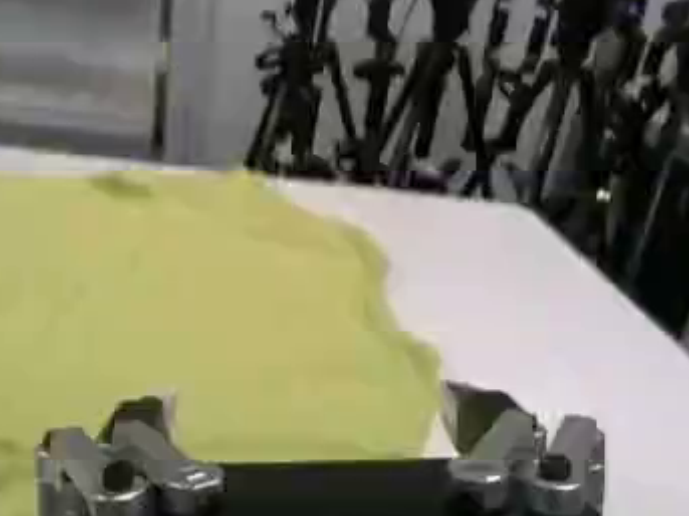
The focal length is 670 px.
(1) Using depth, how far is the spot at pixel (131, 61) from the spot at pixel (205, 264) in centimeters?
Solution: 95.2
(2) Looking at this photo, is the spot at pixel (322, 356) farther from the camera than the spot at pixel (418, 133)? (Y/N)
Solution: N.
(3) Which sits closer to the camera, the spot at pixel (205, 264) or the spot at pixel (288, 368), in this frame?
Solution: spot at pixel (288, 368)
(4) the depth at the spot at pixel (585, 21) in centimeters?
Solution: 132.1
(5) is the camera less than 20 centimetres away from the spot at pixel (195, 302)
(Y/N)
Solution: N.
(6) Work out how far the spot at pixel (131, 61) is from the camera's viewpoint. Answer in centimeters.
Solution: 127.1
